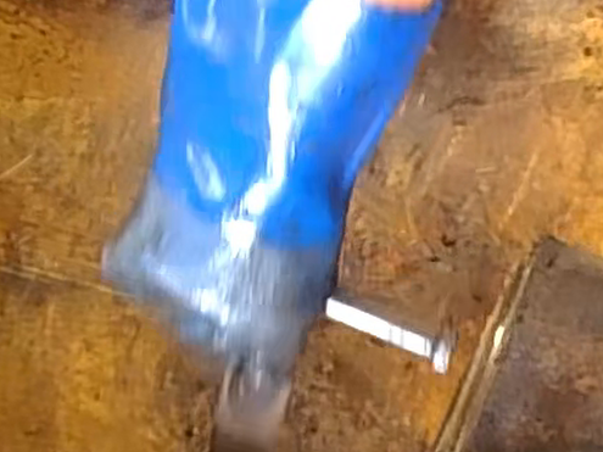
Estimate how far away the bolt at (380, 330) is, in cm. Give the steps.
Edge pixels: (327, 301), (450, 360)
Real size ≈ 6.0 cm
Size in the image = sqrt((450 - 327)^2 + (360 - 301)^2) = 136 px
Focal length ≈ 860 px
Depth = focal length * real size / size in the image = 860 * 6.0 / 136 = 37.9 cm
